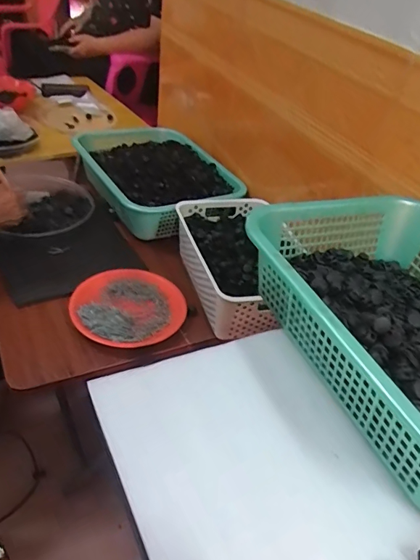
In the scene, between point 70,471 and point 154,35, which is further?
point 154,35

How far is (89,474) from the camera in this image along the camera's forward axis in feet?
3.53

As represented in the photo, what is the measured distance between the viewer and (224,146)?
1.59 metres

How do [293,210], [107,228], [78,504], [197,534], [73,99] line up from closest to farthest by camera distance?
[197,534] < [293,210] < [107,228] < [78,504] < [73,99]

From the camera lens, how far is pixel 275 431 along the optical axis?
413mm

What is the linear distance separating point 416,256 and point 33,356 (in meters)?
0.58

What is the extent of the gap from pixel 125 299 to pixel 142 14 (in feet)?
5.63

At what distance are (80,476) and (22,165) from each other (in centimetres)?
76.8

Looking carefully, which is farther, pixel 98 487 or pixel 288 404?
pixel 98 487

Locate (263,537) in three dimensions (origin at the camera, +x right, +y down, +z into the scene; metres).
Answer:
(0.042, 0.202, 0.352)

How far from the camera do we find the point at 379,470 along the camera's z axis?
1.275ft

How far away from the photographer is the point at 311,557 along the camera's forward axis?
13.38 inches

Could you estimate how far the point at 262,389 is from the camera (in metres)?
0.44

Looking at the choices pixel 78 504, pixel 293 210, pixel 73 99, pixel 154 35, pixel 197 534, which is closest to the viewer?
pixel 197 534

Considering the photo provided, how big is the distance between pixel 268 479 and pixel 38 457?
3.572 feet

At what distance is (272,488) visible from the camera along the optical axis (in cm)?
37.7

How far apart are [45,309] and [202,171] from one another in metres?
0.49

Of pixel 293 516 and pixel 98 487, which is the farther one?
pixel 98 487

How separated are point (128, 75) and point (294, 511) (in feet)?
6.50

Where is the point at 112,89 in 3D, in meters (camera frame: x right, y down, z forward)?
(-0.437, -0.853, 2.104)

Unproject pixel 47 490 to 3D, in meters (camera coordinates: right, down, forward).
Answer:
(-0.374, 0.484, 1.053)

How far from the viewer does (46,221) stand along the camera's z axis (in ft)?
2.98

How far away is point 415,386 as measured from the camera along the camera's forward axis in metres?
0.38
